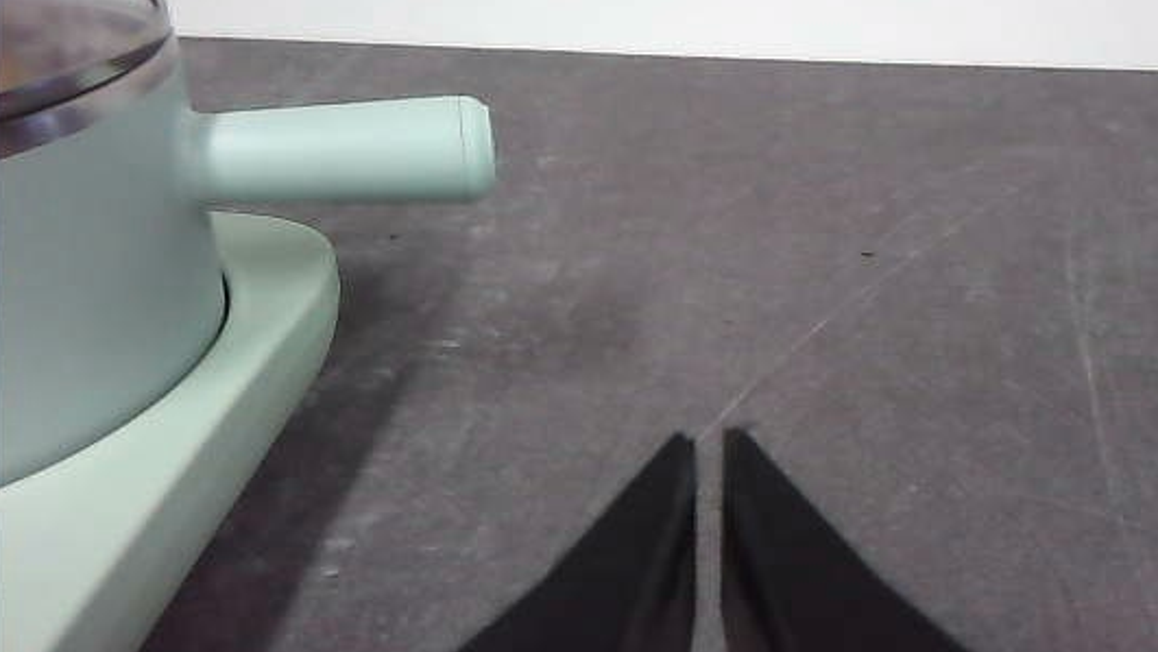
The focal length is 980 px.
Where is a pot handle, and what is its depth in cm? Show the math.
Location: (393, 147)
Edge pixels: (338, 104), (339, 198)
Span in pixels = sqrt((339 - 338)^2 + (198 - 104)^2) = 94 px
True span ≈ 2.7 cm
Distance = focal length * true span / span in pixels = 980 * 2.7 / 94 = 28.1 cm
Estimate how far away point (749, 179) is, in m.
0.539
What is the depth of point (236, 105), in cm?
61.1
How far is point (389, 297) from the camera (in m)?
0.422
